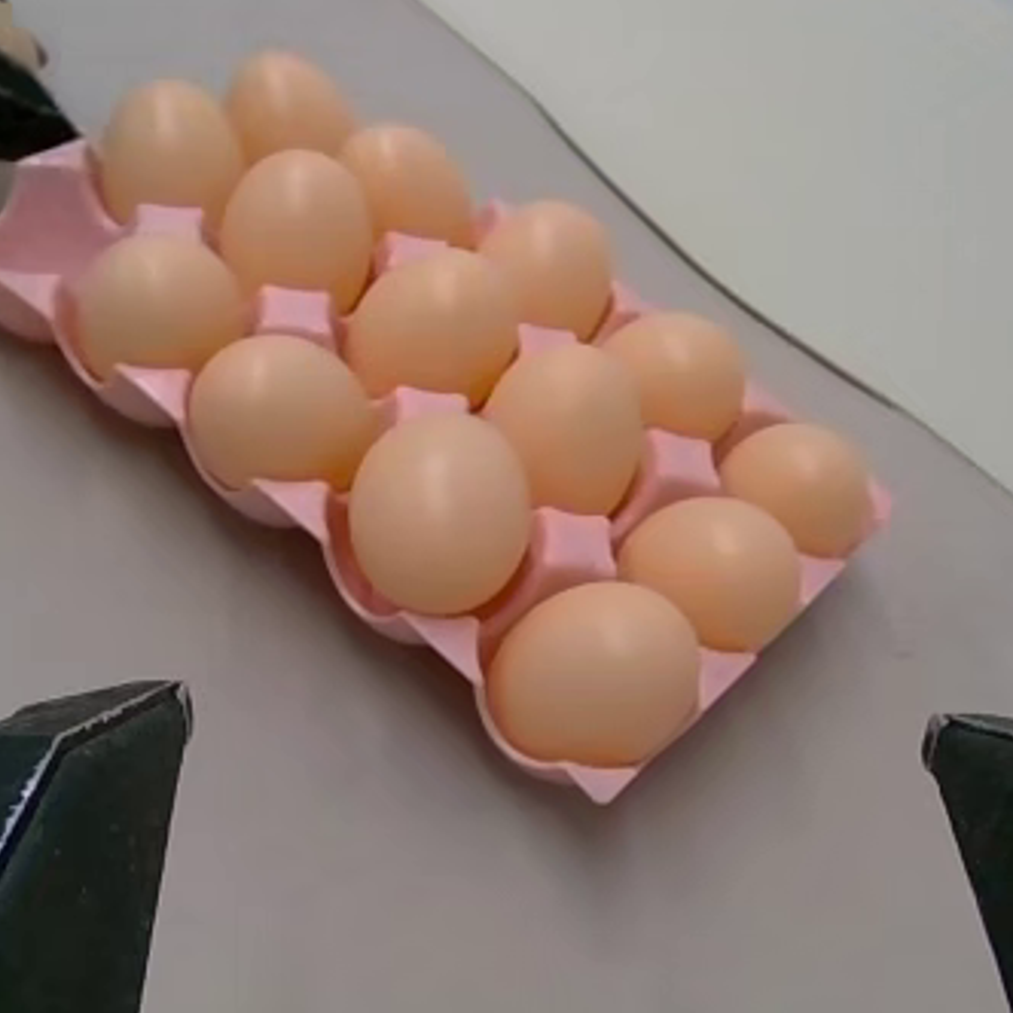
how wide would u say the egg at x=593, y=678 is
Use inches. Tell me briefly.
Answer: Best guess: 1.7 inches.
Estimate depth: the egg at x=593, y=678. Use inches. Tell me briefly.
Answer: 9.6 inches.
